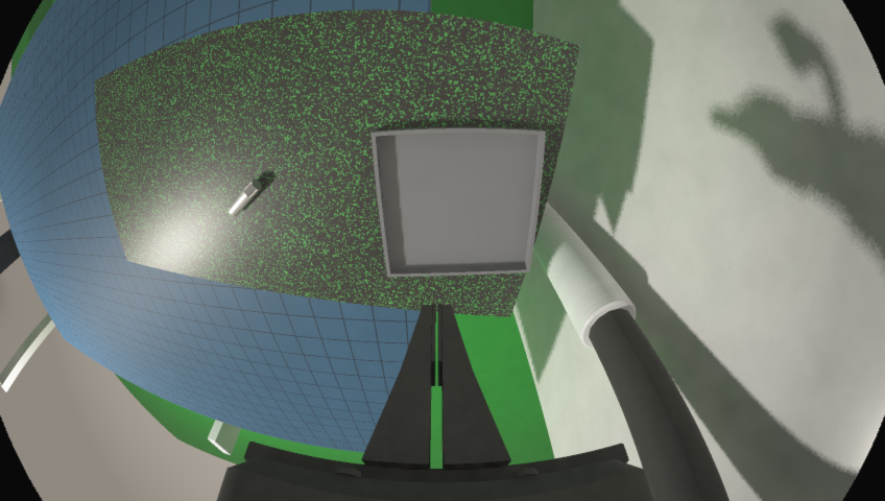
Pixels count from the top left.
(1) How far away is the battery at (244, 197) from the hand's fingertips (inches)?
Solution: I'd put it at 10.3 inches.
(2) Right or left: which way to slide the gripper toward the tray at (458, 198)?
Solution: Right, as far as I can tell.
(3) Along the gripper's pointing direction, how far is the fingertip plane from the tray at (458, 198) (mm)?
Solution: About 182 millimeters along the axis.
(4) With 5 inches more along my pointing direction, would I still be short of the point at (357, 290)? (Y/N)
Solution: Y
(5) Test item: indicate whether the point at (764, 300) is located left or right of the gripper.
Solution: Pretty sure it's right.
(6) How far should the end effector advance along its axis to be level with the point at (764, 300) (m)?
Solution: 0.025 meters from the fingertips.
